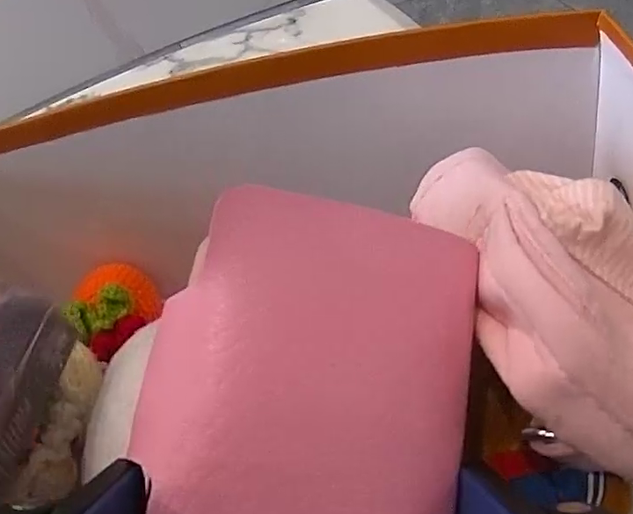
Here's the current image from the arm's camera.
Prompt: Is the distance from the camera to point (174, 191) smaller than the distance from the camera to the pink ribbed knit garment at (595, 323)?
Response: no

Prompt: Estimate the distance from the camera to point (152, 174). Report lengths in m.
Response: 0.254

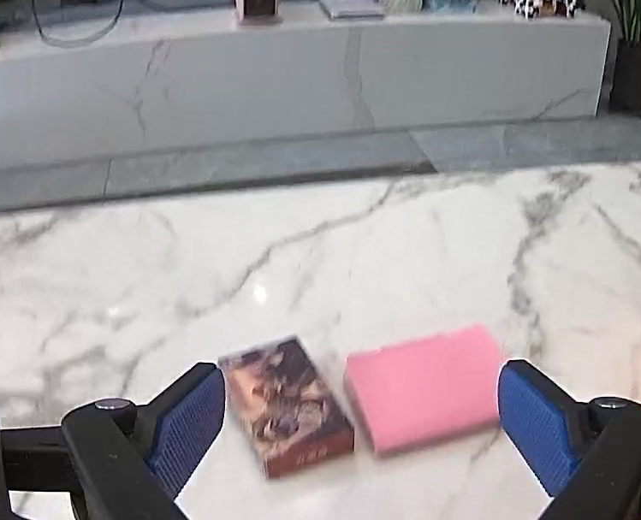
Prompt: Is the distance from the camera to the marble table at (190, 268) smaller than the distance from the camera to the pink sponge at (419, 398)?
Response: no

Prompt: Estimate the distance from the camera to the TV console at (190, 62). Report lengths in m.
Response: 1.470

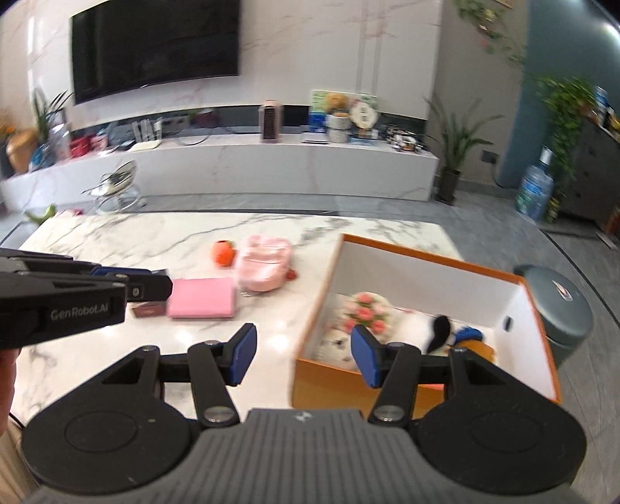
Prompt: Is the distance from the camera to the small metal side table at (116, 185) smaller than the distance from the camera to the orange plush fruit at (223, 253)?
Response: no

Prompt: Estimate the distance from the camera to point (173, 80). Report lengths in m.
Response: 1.329

